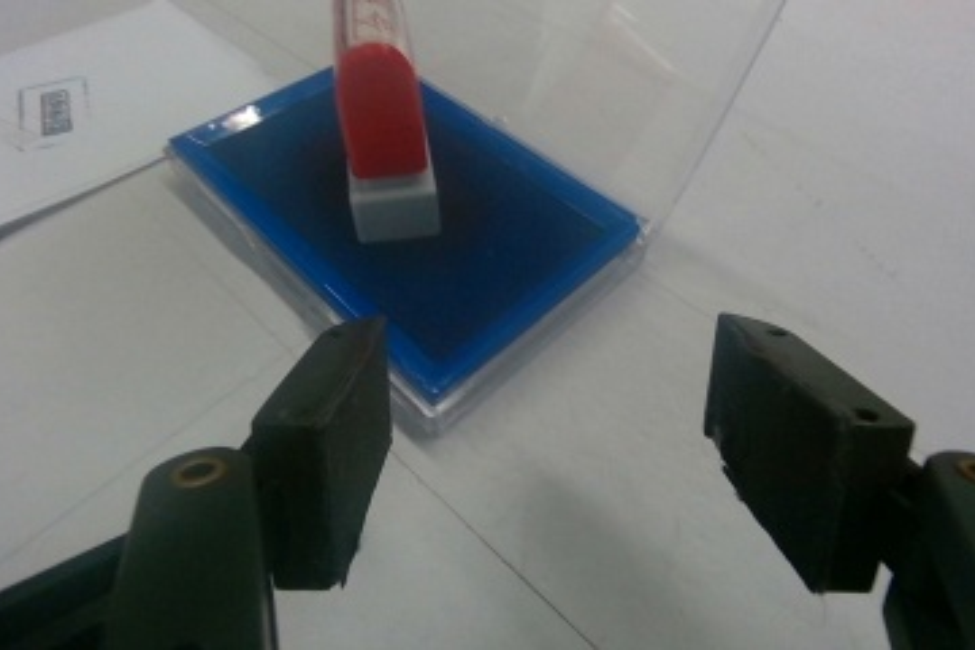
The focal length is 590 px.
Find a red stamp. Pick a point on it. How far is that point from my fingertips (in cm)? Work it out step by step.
Where the fingertips would meet: at (543, 358), depth: about 11.2 cm
Red stamp: at (385, 128), depth: about 15.0 cm
Forward = object depth - fingertip depth = 15.0 - 11.2 = 3.8 cm
Right of the fingertips: about -3.7 cm
Down from the fingertips: about -5.6 cm
Distance = sqrt(forward^2 + right^2 + down^2) = sqrt(3.8^2 + (-3.7)^2 + (-5.6)^2) = 7.7 cm
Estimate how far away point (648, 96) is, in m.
0.241
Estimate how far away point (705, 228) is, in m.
0.197
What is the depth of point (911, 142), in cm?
23.0
